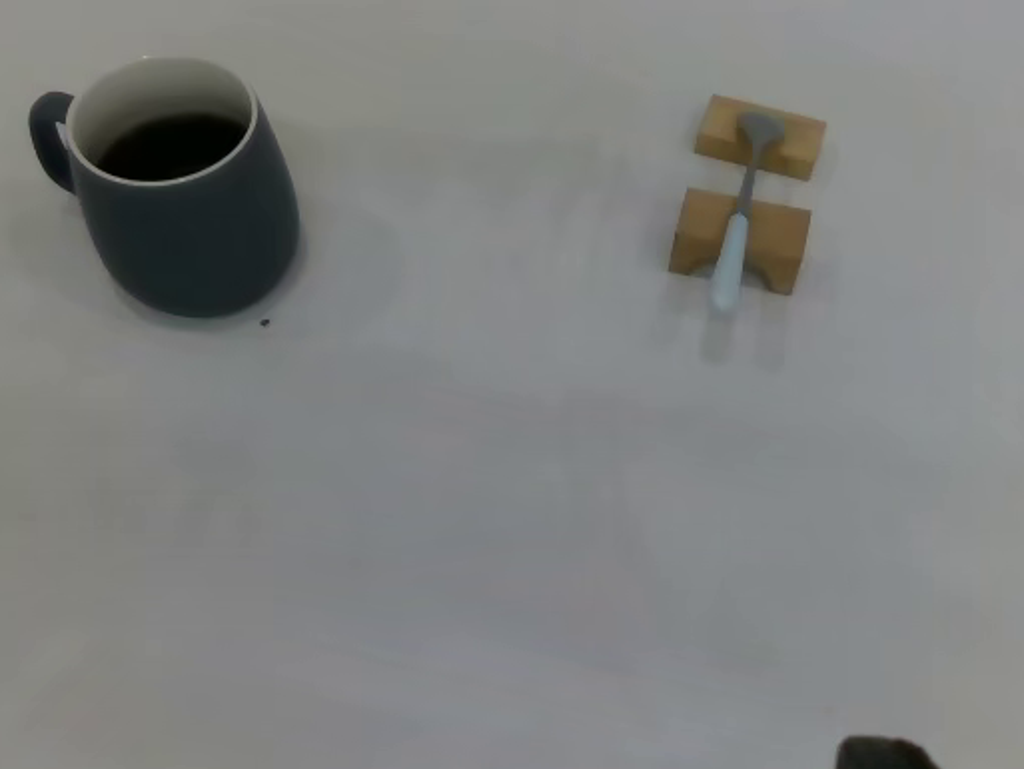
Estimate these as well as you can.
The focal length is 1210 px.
Which one's nearer, the cup or the spoon?
Answer: the cup
What gripper opening do I need for the cup?
Answer: 3.4 in
